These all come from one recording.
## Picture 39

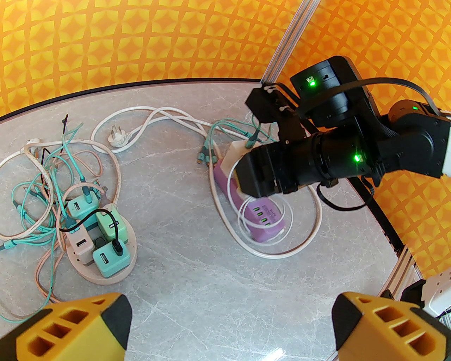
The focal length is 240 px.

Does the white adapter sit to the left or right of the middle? Left.
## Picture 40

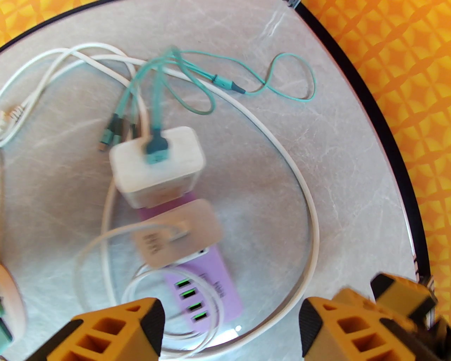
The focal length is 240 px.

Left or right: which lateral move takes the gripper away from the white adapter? Right.
